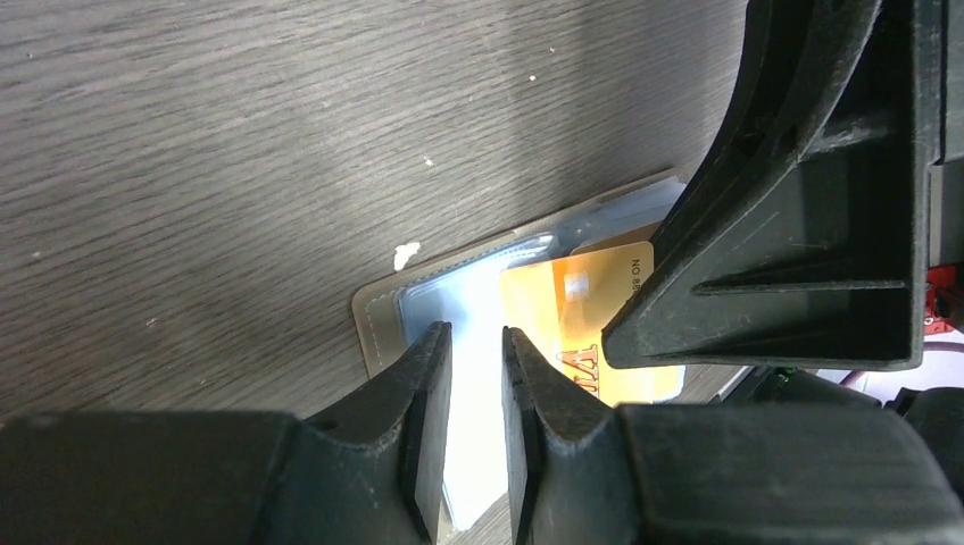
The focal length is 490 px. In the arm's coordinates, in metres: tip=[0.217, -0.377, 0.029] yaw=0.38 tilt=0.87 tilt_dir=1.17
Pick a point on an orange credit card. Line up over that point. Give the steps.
Orange credit card: at (564, 294)
Going straight down, the gripper lands at: (454, 324)
Gap right in the image ~ 0.038 m
Gap up in the image ~ 0.004 m
Image right, in the arm's axes = (cos(yaw), sin(yaw)) = (cos(0.38), sin(0.38)) = (0.929, 0.371)
Image up, in the arm's axes = (-sin(yaw), cos(yaw)) = (-0.371, 0.929)
Move = gap right * image right + gap up * image up = 0.038 * (0.929, 0.371) + 0.004 * (-0.371, 0.929) = (0.034, 0.018) m
Target = tip + move = (0.217, -0.377) + (0.034, 0.018) = (0.251, -0.359) m
Distance to move = sqrt(0.034**2 + 0.018**2) = 0.038 m
Lined up before the move (within 0.02 m)? 0.038 >= 0.02, so no
